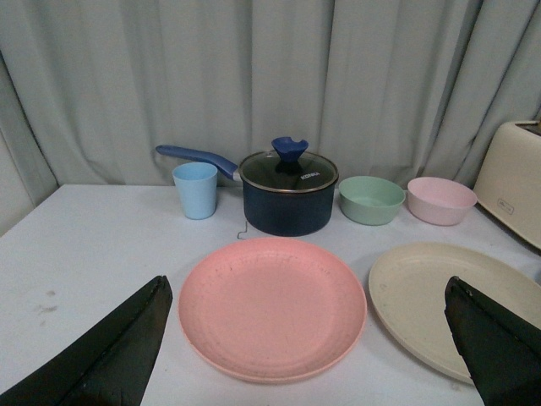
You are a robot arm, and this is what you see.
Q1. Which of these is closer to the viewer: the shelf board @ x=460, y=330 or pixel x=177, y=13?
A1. Not in frame.

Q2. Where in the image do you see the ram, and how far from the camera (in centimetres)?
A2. No ram visible.

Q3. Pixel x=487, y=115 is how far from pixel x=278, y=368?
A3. About 57.8 cm.

